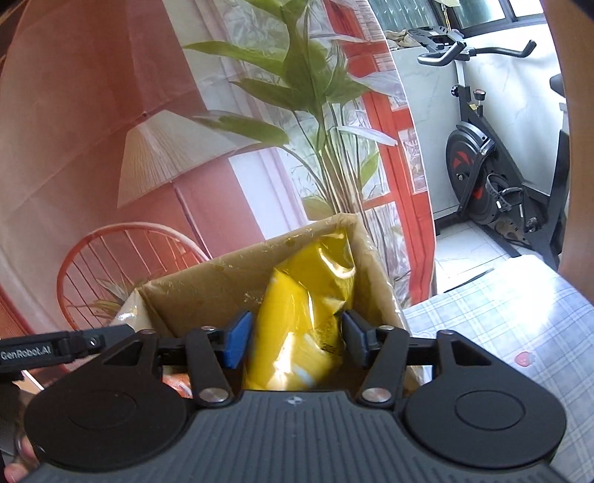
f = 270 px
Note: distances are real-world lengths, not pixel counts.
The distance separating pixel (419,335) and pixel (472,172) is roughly 100 centimetres.
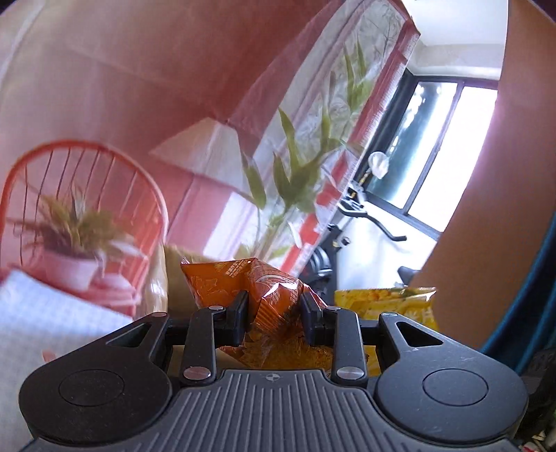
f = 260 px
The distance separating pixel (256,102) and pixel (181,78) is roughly 18 centimetres.
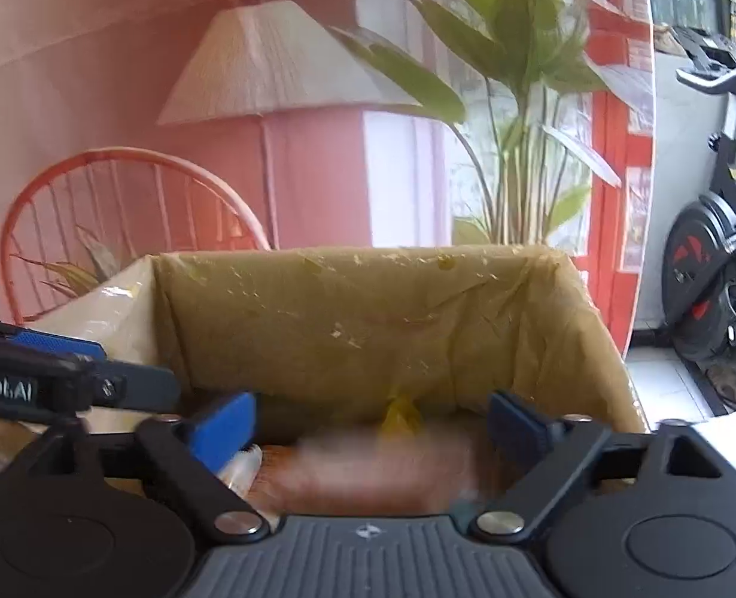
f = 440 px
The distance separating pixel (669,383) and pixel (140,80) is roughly 148 centimetres.
